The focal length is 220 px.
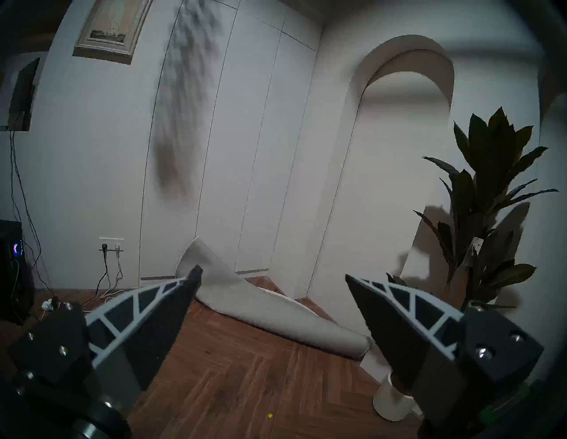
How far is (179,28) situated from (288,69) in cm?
89.8

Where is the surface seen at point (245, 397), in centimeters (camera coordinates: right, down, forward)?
(-16.0, 88.1, 94.2)

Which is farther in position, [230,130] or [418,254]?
[230,130]

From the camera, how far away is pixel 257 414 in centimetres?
86.0

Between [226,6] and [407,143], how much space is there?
1.615 metres

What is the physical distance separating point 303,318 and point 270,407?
1.964ft

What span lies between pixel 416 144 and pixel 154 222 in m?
1.894

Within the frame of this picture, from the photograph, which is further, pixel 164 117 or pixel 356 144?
pixel 356 144

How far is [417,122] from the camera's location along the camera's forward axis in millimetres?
1304

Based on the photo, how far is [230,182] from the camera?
173.7 centimetres

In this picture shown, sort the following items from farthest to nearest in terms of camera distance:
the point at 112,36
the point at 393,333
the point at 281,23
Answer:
the point at 281,23 → the point at 112,36 → the point at 393,333

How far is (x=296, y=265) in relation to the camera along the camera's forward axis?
1934mm

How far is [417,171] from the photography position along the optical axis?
1.302 meters

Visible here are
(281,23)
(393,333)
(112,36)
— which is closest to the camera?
(393,333)

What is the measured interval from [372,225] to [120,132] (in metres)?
1.823

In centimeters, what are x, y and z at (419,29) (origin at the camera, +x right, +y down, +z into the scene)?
(89.9, -120.2, 106.5)

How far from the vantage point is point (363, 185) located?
1.625 metres

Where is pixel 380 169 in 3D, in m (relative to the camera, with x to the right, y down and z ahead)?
(0.744, -0.353, 1.519)

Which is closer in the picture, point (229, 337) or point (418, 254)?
point (418, 254)

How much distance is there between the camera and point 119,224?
138.7cm

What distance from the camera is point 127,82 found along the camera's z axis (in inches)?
45.33

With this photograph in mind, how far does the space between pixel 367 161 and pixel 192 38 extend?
1527 millimetres

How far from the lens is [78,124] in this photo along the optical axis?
1.075 meters
